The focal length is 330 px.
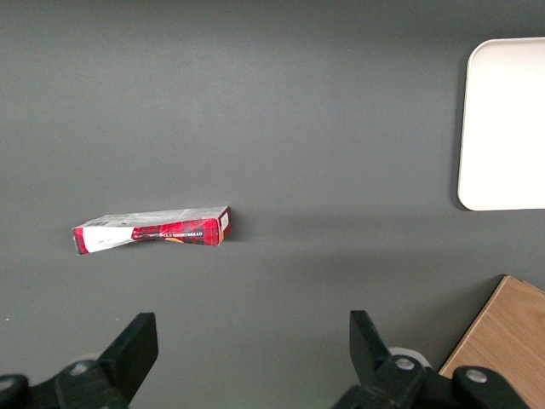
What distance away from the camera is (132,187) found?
559 millimetres

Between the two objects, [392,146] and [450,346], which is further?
[450,346]

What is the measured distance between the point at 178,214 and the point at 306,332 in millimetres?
320

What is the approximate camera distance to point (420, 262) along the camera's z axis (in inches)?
22.91

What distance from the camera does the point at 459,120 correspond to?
0.528 meters

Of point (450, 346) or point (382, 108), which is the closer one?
point (382, 108)

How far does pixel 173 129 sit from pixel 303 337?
1.440ft

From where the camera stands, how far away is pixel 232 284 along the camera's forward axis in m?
0.596

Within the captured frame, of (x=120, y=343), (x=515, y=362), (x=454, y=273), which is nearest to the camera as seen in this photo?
(x=120, y=343)

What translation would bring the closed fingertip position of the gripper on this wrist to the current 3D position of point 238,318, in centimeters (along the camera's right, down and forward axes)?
(-5.5, 15.0, 44.6)

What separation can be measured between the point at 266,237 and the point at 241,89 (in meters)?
0.248

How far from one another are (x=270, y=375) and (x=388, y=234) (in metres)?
0.351

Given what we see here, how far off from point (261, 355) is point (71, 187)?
0.456 m

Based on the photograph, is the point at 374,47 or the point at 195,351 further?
the point at 195,351

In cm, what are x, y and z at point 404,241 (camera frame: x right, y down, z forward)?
(22.5, 5.7, 57.4)

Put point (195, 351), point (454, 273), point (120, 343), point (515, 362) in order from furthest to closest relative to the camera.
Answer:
point (195, 351)
point (454, 273)
point (515, 362)
point (120, 343)

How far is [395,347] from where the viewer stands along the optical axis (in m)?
0.620

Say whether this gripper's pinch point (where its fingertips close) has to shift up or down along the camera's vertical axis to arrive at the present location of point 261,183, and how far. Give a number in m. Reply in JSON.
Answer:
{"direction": "up", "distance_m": 0.095}

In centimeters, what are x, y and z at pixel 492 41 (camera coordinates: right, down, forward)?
(32.8, -25.3, 49.5)

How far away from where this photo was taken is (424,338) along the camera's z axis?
2.020 ft

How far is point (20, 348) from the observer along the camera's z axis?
0.629 meters

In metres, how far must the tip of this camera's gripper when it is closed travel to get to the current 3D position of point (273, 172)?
0.403

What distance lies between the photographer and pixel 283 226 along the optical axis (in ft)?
1.872

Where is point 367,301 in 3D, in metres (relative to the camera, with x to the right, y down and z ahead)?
(0.168, 0.168, 0.600)

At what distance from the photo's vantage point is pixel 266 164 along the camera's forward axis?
548mm

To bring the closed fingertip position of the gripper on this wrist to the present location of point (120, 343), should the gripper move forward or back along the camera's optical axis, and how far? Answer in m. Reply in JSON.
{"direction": "back", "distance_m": 0.043}
